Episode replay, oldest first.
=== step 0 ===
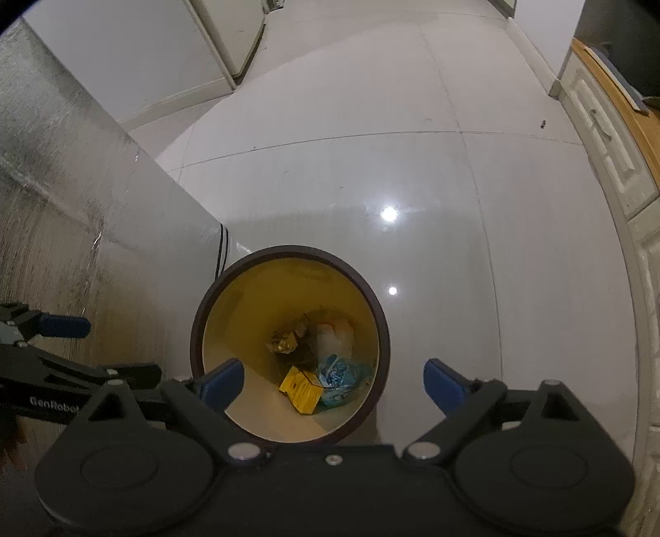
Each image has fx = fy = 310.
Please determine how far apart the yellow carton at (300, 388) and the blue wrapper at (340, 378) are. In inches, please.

approx. 2.8 inches

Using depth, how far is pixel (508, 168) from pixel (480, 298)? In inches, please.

approx. 13.5 inches

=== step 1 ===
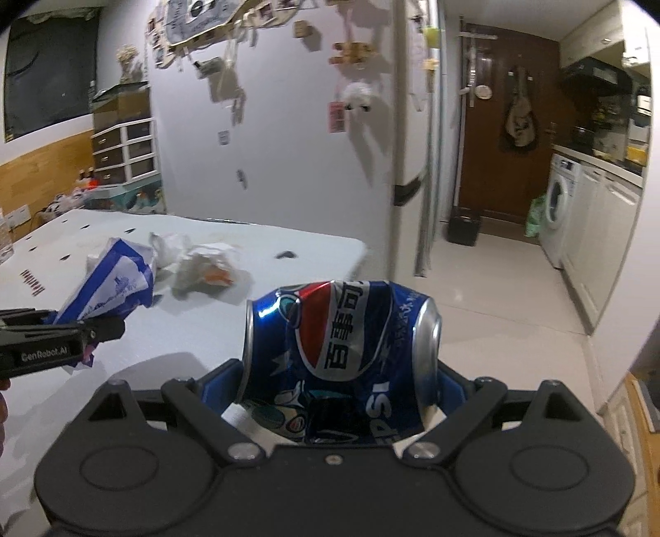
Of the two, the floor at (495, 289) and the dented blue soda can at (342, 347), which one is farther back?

the floor

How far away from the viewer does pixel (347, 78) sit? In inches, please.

approx. 31.1 inches

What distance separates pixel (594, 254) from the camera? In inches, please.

approx. 50.9 inches

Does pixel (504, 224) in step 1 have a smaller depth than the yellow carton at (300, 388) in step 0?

no

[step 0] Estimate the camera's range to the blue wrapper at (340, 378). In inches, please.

approx. 19.7 inches

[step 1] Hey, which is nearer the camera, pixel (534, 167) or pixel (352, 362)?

pixel (352, 362)

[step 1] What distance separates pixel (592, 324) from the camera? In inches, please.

approx. 47.9 inches

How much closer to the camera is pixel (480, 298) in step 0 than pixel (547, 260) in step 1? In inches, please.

58.8 inches

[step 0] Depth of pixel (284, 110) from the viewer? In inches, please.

approx. 30.8 inches

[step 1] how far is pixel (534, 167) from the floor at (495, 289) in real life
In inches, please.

approx. 60.4 inches

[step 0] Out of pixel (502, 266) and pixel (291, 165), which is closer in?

pixel (502, 266)

